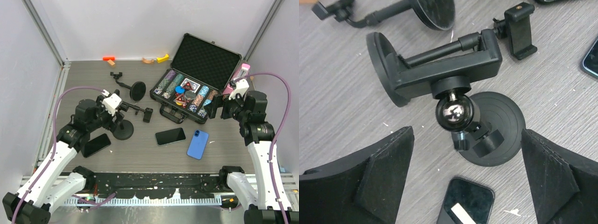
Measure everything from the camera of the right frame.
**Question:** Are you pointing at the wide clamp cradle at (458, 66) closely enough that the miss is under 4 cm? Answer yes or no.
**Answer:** yes

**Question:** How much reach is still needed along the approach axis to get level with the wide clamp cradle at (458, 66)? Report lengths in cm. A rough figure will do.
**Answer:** 5

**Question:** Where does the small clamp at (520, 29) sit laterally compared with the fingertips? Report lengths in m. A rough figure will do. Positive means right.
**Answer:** 0.08

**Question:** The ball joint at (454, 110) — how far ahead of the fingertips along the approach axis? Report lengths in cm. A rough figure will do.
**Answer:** 3

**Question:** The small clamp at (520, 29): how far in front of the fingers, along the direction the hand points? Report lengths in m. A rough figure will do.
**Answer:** 0.20

